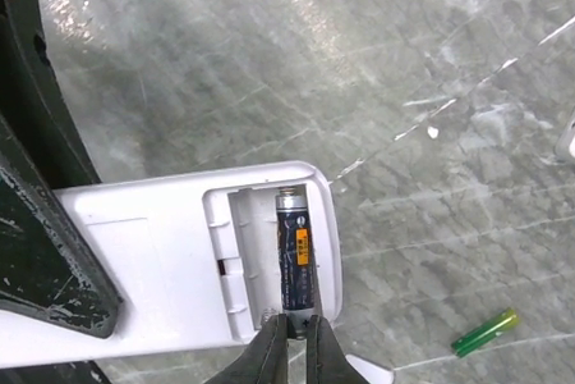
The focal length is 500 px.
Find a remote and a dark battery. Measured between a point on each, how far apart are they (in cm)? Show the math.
Remote: at (153, 263), depth ≈ 14.9 cm
Dark battery: at (293, 254), depth ≈ 14.0 cm
Difference across the image ≈ 4.2 cm
Depth difference = 14.9 - 14.0 = 0.9 cm
Straight-line distance = sqrt(difference across the image^2 + depth difference^2) = sqrt(4.2^2 + 0.9^2) = 4.3 cm
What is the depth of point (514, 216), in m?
0.302
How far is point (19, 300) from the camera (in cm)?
14.0
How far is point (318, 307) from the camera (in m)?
0.150
